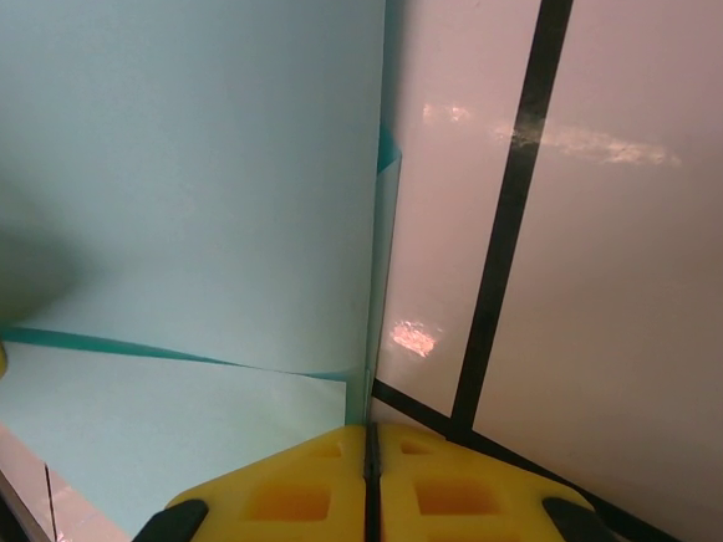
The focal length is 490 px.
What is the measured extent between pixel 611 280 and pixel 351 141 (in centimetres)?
4.4

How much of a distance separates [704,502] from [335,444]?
51 mm

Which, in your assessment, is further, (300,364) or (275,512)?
(300,364)

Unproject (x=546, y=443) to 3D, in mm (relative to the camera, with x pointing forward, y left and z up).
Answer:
(73, -28, -26)

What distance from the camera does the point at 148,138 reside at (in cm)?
10.6

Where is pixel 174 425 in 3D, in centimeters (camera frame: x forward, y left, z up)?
(13.3, 5.0, -4.2)

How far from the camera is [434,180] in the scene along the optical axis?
0.075 metres

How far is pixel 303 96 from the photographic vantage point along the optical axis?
0.271 feet

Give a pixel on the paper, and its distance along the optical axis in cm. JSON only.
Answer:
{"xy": [177, 151], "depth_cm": 10.3}

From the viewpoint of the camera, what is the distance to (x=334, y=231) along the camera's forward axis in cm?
8.7

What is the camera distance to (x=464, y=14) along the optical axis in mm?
66

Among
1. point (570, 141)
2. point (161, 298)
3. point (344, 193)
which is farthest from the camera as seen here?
point (161, 298)

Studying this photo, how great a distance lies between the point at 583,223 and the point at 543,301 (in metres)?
0.012

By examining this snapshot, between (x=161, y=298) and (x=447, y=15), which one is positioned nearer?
(x=447, y=15)

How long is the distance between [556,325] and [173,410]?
4.09 inches

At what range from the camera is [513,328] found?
0.072 meters

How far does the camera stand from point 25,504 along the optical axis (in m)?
0.288

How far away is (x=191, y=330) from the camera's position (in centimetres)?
11.7
